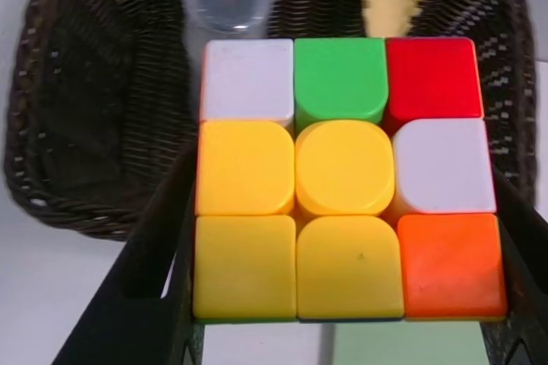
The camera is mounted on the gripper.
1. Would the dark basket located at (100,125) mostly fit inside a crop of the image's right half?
no
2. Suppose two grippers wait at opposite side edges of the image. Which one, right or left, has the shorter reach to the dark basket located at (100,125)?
left
